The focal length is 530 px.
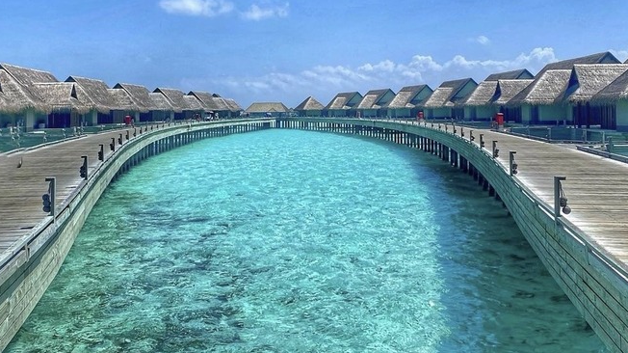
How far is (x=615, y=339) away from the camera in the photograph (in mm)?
8221

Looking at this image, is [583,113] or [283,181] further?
[583,113]

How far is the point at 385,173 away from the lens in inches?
1416

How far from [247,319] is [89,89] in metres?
49.1

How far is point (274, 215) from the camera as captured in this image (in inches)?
862

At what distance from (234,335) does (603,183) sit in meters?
12.0

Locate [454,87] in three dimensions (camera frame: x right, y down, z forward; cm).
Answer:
(1964, -1250, 7478)

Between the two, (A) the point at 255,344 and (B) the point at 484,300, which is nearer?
(A) the point at 255,344

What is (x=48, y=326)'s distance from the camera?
10.4 meters

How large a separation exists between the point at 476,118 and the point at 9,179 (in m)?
54.3

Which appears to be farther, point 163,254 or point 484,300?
point 163,254

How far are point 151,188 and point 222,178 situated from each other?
5369 millimetres

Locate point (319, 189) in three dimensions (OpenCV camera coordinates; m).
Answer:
(0.29, 0.71, 29.09)

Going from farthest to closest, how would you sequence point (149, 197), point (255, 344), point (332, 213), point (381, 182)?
point (381, 182), point (149, 197), point (332, 213), point (255, 344)

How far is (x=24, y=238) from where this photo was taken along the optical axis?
985 cm

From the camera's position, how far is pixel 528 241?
15.6 metres

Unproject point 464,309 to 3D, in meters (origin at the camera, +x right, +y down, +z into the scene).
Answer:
(3.28, 2.88, 11.74)

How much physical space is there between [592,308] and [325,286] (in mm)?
5941

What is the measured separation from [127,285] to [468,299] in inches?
321

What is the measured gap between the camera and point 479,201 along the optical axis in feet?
81.3

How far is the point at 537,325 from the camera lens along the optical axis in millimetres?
10637

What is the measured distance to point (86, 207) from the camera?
18.6 metres

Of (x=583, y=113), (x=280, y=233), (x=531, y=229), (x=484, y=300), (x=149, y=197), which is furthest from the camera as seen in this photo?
(x=583, y=113)
